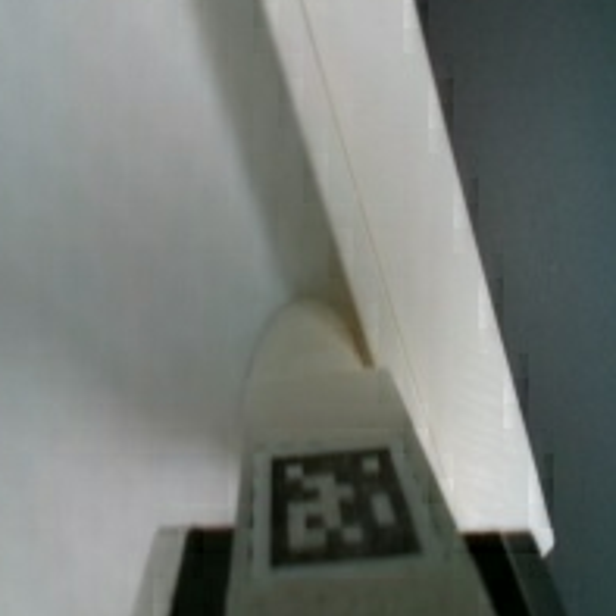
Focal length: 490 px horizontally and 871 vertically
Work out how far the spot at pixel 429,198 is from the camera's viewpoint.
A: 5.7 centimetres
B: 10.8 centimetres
B
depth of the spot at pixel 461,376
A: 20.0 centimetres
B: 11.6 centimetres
B
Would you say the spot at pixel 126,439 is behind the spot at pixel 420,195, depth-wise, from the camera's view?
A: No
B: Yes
B
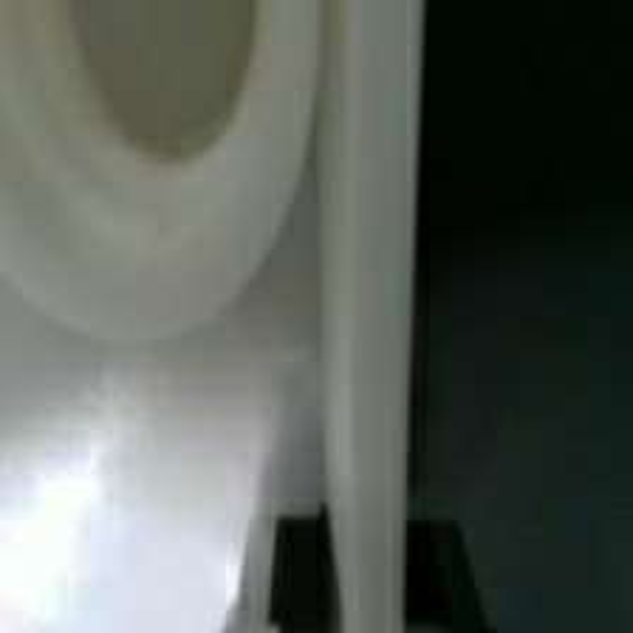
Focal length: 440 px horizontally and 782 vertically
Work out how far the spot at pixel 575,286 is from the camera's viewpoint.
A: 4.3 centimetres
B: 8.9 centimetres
B
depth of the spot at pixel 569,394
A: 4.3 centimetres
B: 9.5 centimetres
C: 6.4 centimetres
B
